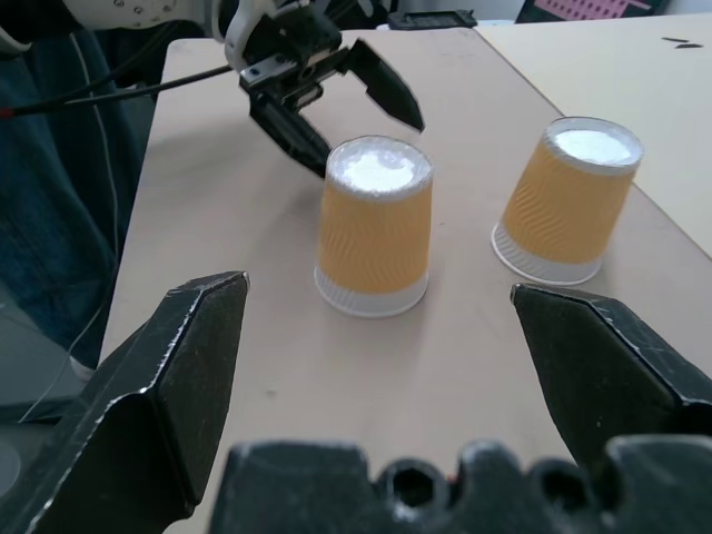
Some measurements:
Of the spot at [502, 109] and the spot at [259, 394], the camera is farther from the spot at [502, 109].
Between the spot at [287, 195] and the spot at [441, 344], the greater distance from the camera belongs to the spot at [287, 195].
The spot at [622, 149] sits 24.4 centimeters from the camera.
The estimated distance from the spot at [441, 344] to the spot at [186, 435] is 20.0 centimeters.
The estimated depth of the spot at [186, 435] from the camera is 6.4 centimeters.
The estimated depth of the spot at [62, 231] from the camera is 67.4 centimeters.
